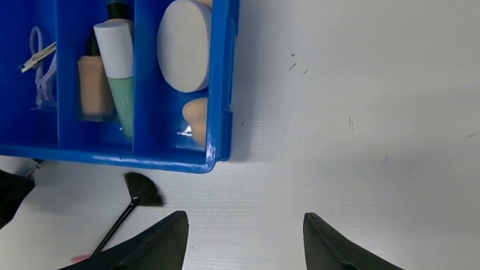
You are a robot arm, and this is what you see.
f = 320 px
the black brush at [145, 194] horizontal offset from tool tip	129 millimetres to the left
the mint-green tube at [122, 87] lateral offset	128 millimetres to the left
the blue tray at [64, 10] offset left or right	186 millimetres to the left
